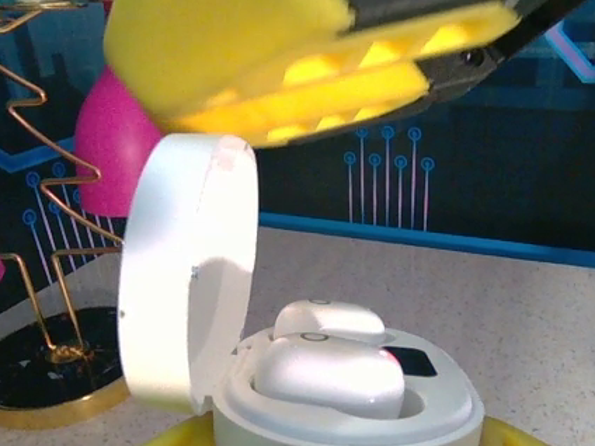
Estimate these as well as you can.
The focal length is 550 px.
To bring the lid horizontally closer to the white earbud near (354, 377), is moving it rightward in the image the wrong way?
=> no
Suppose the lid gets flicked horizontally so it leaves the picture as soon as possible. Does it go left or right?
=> left
